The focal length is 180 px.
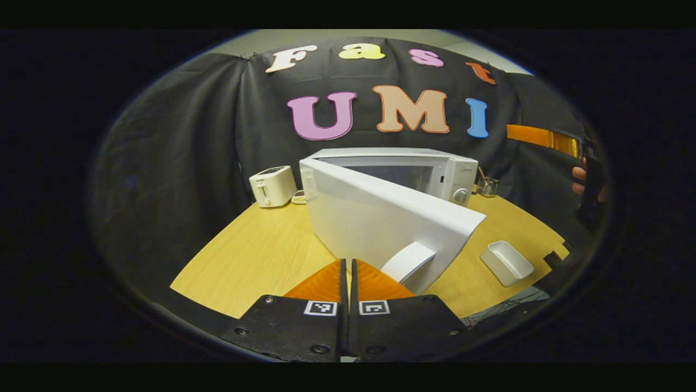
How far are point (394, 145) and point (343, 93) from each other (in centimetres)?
34.6

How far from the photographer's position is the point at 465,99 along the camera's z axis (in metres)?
0.586

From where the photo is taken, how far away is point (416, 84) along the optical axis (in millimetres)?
580

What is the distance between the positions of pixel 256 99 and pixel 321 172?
72.0 cm

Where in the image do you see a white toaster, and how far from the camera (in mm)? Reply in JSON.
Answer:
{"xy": [271, 184], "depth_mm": 574}

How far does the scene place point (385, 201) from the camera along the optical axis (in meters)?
0.152

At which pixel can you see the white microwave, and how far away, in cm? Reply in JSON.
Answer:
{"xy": [440, 166], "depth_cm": 37.5}

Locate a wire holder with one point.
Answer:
(487, 185)

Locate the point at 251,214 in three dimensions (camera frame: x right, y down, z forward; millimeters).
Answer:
(-355, 65, 568)

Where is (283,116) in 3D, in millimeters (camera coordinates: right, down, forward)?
(-294, -423, 668)

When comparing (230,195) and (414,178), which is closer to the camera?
(414,178)

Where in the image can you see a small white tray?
(508, 262)

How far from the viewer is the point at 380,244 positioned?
17.8 cm

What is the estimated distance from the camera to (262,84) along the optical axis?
58.0 cm

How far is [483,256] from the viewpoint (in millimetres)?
285

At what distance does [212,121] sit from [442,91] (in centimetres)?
106.8

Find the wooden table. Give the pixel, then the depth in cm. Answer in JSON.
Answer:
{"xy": [255, 256], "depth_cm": 35.3}

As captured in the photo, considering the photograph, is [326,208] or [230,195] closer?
[326,208]

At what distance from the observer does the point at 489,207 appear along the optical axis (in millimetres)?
516

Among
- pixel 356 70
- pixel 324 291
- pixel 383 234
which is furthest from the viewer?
pixel 356 70

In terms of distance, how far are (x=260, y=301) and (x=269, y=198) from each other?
59.0 centimetres

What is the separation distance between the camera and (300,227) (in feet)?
1.620
